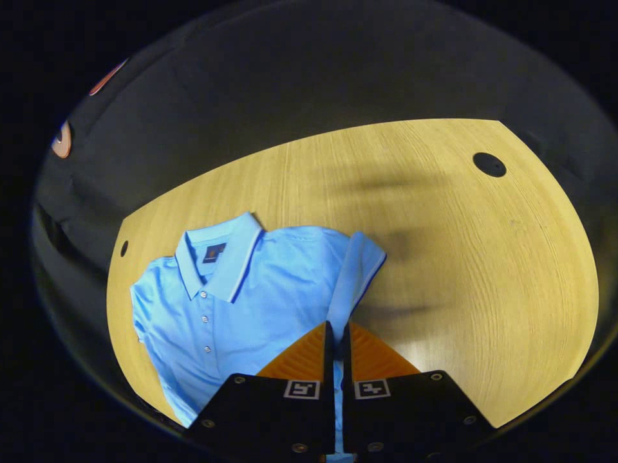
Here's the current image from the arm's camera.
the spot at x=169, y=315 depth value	24.6 cm
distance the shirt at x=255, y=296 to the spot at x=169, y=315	17.6 cm
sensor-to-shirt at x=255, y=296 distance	22.0 cm
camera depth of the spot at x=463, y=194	18.8 cm
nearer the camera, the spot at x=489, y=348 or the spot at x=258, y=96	the spot at x=489, y=348
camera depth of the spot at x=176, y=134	26.0 cm
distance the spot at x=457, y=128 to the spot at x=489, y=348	36.3 cm
